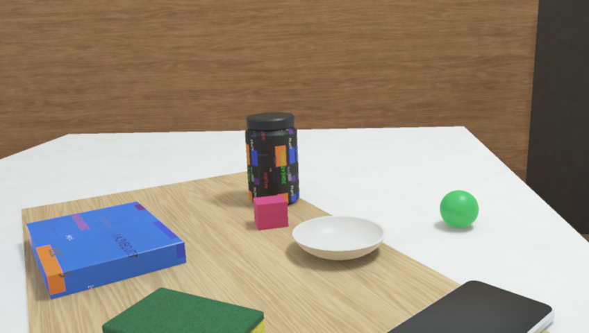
Which is closest to the camera between the bowl at <339, 236> and the jar at <272, 156>?
[a] the jar
[b] the bowl
[b] the bowl

need distance the bowl at <339, 236> to the spot at pixel <338, 220>
[a] 20 mm
[b] 31 mm
[a] 20 mm

How far from the camera would you say the block at <270, 212> is?
[a] 607 mm
[b] 960 mm
[c] 1520 mm
[a] 607 mm

Compute the depth of the spot at pixel <338, 220> in camera coordinates.
[a] 581 mm
[b] 1881 mm
[c] 3384 mm
[d] 1045 mm
[a] 581 mm

